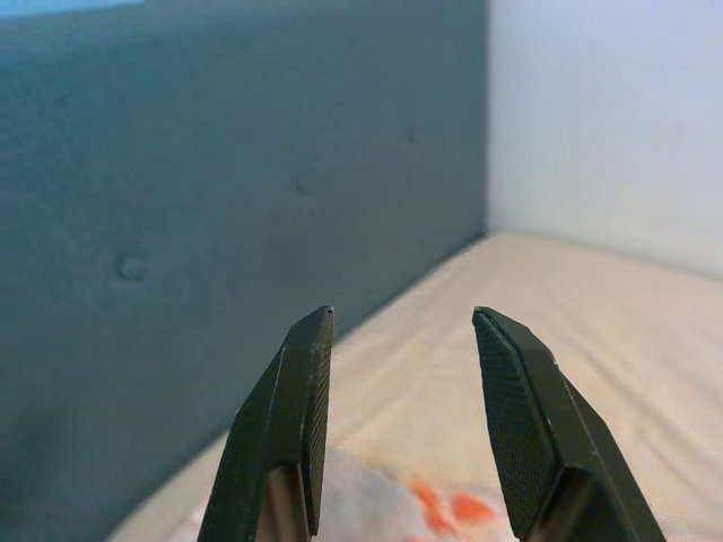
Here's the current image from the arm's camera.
Point 514,78 or point 502,323, farther from camera?
point 514,78
Point 182,110 or point 719,411, farther from camera?
point 719,411
Point 48,393 or point 155,351, farther from camera?
point 155,351
Point 163,226 is how far from the camera? No need to be exact.
43 cm
